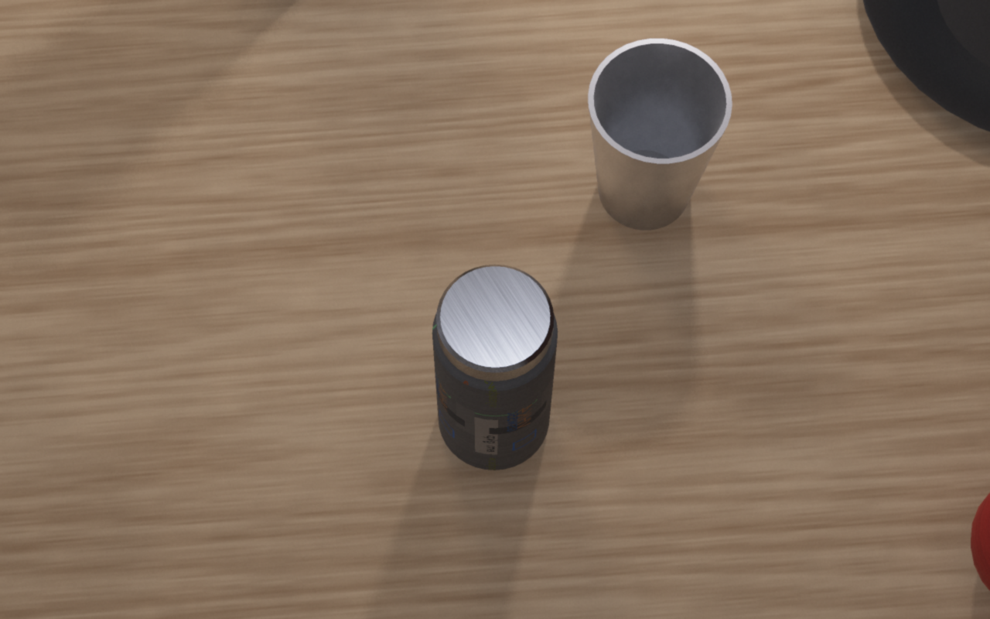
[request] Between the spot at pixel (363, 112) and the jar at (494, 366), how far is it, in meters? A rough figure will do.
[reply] 0.28 m
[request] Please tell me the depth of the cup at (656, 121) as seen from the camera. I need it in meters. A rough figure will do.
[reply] 1.02 m
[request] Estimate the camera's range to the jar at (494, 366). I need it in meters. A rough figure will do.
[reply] 0.84 m
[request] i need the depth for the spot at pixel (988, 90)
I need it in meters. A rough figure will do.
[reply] 1.06 m
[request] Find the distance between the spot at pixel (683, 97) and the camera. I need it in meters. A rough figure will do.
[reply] 0.99 m
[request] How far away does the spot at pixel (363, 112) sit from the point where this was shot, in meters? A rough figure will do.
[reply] 1.06 m
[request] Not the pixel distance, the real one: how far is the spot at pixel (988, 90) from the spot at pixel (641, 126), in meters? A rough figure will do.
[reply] 0.21 m
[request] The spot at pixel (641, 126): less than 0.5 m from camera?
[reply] no
